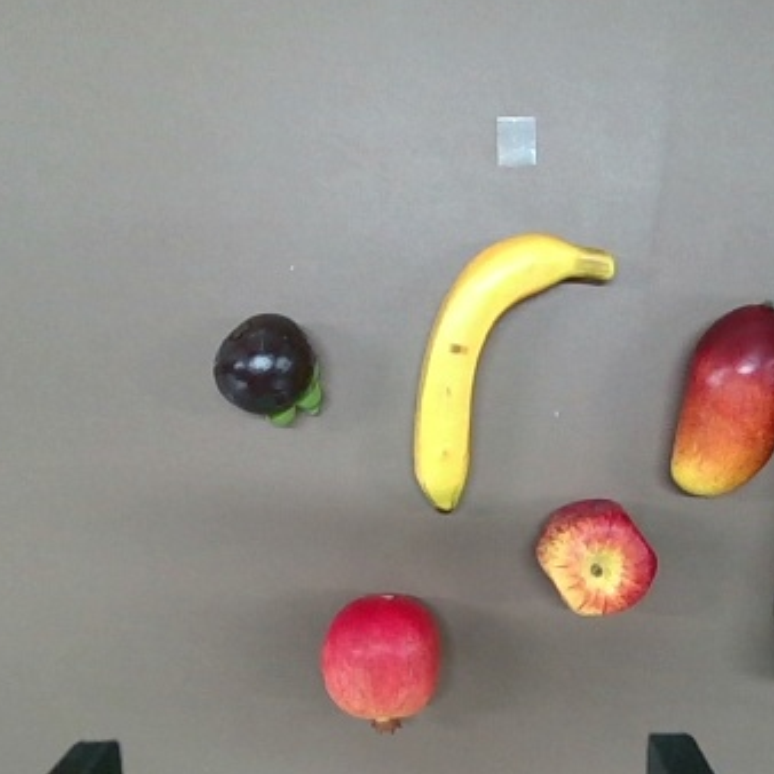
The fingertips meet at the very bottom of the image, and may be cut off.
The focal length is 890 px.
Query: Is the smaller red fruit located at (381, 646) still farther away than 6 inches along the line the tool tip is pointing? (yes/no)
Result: yes
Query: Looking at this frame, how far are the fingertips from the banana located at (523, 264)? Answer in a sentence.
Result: The gap from the gripper tips to the banana located at (523, 264) is around 40.6 centimeters.
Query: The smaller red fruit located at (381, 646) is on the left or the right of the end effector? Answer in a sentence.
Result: Relative to the gripper, the smaller red fruit located at (381, 646) is on the left.
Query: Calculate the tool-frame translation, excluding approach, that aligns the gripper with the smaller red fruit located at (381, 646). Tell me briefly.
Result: Move 3.0 centimeters left and 10.6 centimeters down.
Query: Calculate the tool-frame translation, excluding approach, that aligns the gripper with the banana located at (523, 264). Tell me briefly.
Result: It's 5.6 centimeters right and 12.4 centimeters up.
